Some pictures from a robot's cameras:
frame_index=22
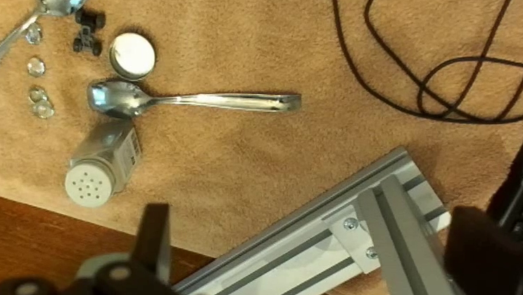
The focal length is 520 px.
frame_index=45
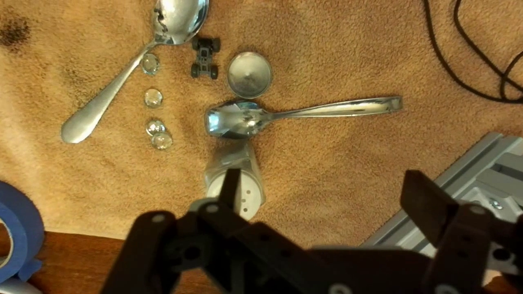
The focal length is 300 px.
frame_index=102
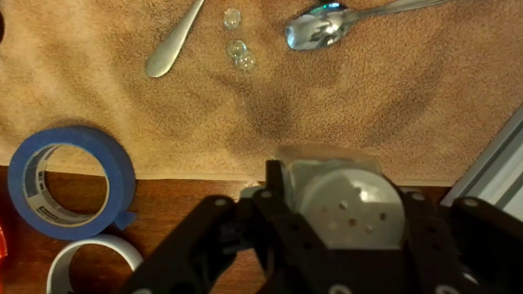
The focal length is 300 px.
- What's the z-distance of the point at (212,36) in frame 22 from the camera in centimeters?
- 46.9 centimetres.
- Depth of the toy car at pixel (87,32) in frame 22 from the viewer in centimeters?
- Somewhere near 45.6 centimetres.
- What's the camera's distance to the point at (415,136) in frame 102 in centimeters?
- Roughly 29.5 centimetres from the viewpoint.
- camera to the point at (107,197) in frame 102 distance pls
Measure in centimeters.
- Roughly 27.8 centimetres from the viewpoint.
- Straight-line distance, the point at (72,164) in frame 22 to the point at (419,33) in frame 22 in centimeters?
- Looks like 32.4 centimetres.
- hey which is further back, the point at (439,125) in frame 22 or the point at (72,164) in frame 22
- The point at (439,125) in frame 22.
